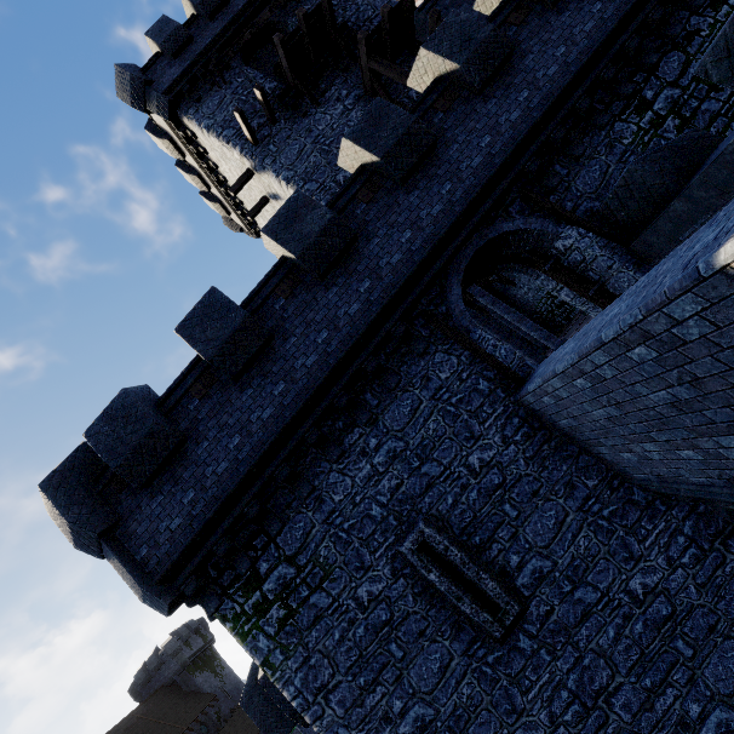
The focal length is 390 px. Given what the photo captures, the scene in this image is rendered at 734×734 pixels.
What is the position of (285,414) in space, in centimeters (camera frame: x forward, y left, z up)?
(837, 177, -104)

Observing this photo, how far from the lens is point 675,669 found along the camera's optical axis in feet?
22.2

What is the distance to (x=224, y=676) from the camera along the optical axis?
48.2 m

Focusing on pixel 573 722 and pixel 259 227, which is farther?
pixel 259 227

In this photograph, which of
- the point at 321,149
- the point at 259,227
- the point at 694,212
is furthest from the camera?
the point at 259,227

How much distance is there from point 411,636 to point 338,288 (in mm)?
7327

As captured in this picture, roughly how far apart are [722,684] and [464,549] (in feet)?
15.3

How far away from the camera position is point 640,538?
24.0ft

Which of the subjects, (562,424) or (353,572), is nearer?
(562,424)

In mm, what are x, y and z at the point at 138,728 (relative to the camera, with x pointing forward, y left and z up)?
(37984, 22883, -36240)

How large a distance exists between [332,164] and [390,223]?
28.1 feet

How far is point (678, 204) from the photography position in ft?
22.2

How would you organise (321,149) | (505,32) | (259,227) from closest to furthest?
1. (505,32)
2. (321,149)
3. (259,227)

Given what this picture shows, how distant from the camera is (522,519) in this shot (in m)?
7.68

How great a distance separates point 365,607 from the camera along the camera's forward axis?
7694mm

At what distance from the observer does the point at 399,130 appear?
9.05 metres

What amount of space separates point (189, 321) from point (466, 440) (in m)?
6.62

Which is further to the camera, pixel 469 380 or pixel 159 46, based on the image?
pixel 159 46

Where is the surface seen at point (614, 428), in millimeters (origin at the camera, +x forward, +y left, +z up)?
(5834, -3706, -918)

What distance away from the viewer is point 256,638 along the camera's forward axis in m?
7.83

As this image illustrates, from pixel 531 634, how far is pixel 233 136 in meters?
20.0

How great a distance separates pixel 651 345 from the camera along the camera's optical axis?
3684 mm

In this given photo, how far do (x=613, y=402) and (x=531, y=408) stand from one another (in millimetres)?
2697
